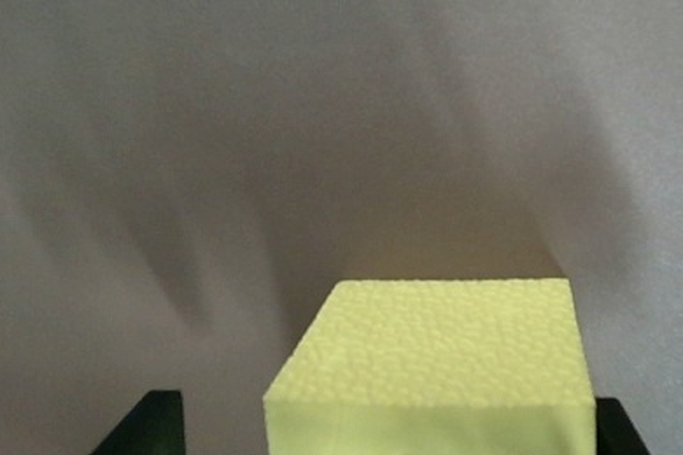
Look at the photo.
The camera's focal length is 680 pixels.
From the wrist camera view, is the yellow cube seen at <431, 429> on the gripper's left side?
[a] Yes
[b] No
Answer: [b]
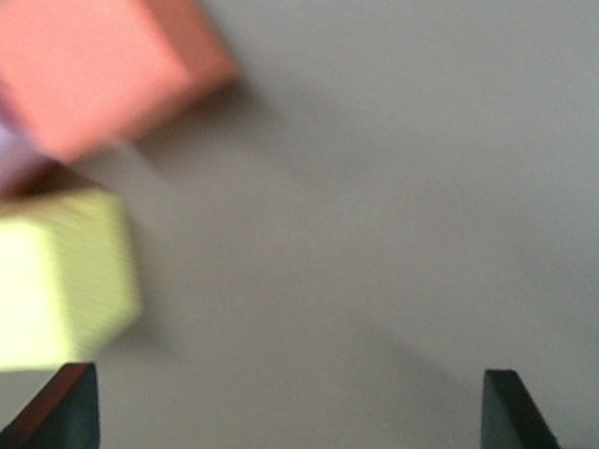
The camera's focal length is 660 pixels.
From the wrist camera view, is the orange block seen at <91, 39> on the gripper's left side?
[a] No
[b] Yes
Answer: [b]
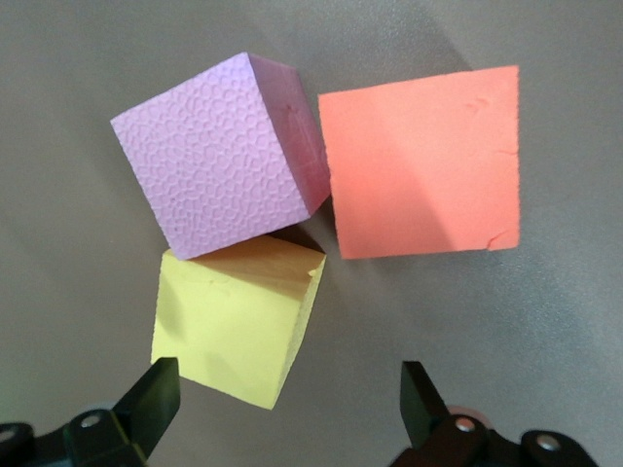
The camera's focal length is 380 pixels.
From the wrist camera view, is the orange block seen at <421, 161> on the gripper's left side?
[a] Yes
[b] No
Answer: [b]
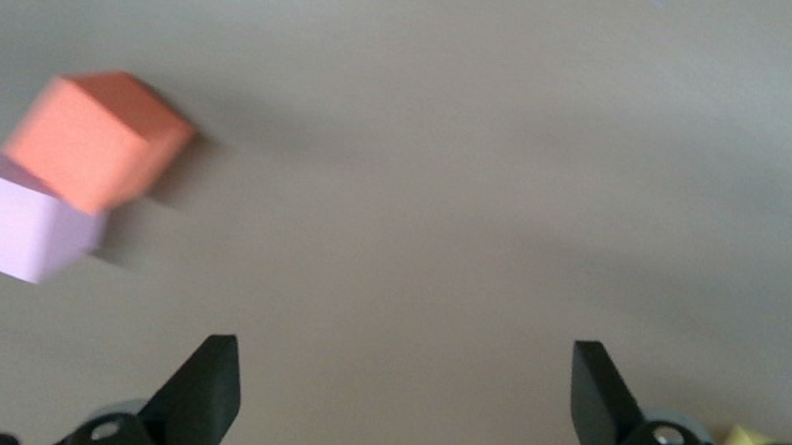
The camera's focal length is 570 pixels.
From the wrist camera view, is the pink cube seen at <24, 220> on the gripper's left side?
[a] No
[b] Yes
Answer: [b]
